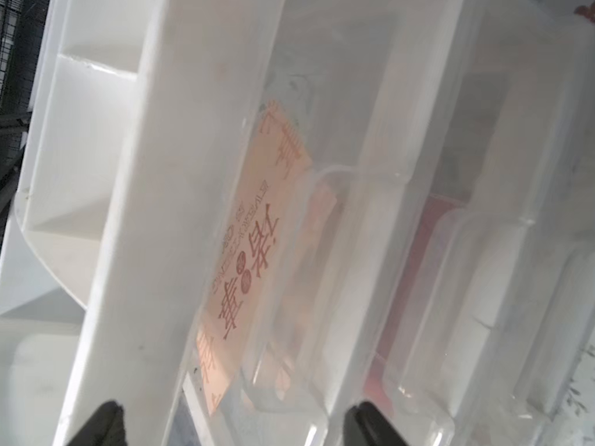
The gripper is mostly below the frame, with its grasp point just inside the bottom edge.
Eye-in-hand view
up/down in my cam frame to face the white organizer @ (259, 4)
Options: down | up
up
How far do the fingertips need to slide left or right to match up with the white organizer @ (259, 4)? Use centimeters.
Right by 0.4 centimetres.
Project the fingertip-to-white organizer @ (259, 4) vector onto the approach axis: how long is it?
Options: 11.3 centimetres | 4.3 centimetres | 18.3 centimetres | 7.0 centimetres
4.3 centimetres
